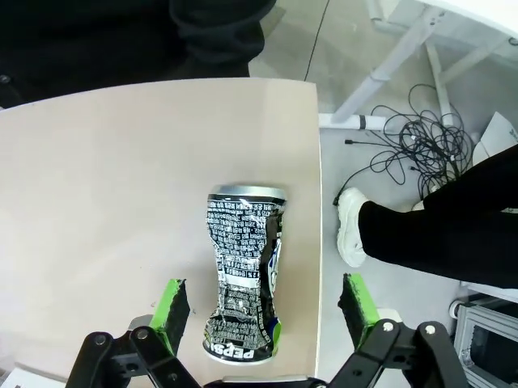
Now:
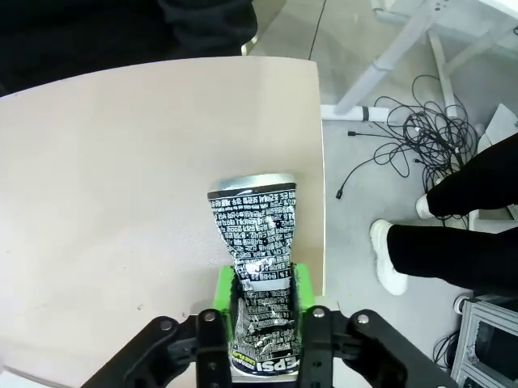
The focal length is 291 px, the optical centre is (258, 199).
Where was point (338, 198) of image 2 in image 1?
[335, 205]
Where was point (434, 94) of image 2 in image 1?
[430, 102]
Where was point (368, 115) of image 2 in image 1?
[365, 124]
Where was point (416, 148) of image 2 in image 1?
[412, 156]
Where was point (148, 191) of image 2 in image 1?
[162, 199]
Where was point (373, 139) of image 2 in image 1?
[370, 147]
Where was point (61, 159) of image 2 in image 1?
[79, 168]
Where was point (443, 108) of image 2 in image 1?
[439, 117]
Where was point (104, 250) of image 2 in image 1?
[120, 252]
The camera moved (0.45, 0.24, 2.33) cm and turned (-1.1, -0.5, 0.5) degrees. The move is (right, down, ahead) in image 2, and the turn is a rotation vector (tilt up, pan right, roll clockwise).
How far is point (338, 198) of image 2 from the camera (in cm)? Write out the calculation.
Same point in image 1: (335, 205)
Lens distortion: small
With the camera's turn undone = (335, 205) rotated by (1.1, 0.5, -0.5) degrees = (338, 199)
Disparity in y = 199 - 198 = 1 px, too small to triangulate
Depth ≈ 108.7 cm
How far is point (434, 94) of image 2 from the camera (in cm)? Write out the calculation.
Same point in image 1: (430, 102)
Lens distortion: too large to triangulate
Depth ≈ 112.3 cm
